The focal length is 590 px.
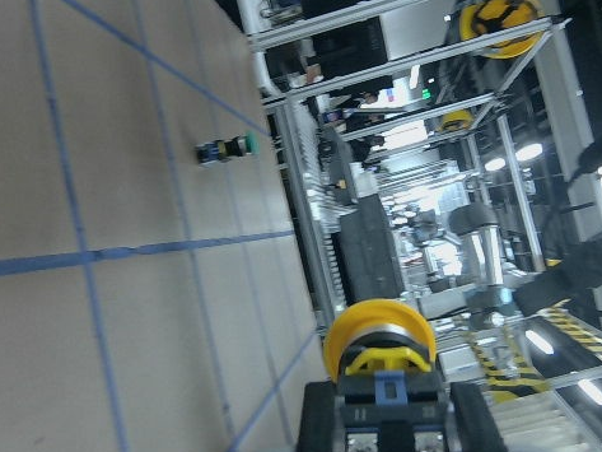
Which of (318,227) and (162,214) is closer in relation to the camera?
(162,214)

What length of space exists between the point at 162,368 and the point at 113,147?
0.22 meters

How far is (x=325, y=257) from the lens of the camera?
1.93 metres

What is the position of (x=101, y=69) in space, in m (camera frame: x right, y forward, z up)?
(-0.198, 0.597, 0.156)

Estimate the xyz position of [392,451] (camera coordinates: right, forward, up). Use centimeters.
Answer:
(1.9, 12.4, -4.7)

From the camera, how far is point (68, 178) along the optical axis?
48.5cm

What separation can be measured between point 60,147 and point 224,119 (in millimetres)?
565

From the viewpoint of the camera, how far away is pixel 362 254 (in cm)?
205.4

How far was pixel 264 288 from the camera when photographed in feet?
3.35

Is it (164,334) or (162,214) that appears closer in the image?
(164,334)

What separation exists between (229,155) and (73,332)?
437 millimetres

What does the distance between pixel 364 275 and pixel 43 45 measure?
1.64 m

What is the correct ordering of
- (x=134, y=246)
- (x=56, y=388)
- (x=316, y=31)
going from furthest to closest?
(x=316, y=31)
(x=134, y=246)
(x=56, y=388)

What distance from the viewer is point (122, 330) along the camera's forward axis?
0.52 meters

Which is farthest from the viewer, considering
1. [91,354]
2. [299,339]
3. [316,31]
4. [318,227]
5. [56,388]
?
[318,227]

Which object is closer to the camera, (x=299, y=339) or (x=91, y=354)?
(x=91, y=354)

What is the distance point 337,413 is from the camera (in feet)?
0.45

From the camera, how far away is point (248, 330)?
2.841 ft

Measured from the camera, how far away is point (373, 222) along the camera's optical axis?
205.4 cm

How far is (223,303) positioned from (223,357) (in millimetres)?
77

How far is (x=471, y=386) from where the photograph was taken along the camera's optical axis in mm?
149

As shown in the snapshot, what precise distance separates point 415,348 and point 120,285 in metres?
0.40

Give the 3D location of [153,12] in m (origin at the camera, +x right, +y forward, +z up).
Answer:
(-0.197, 0.795, 0.286)
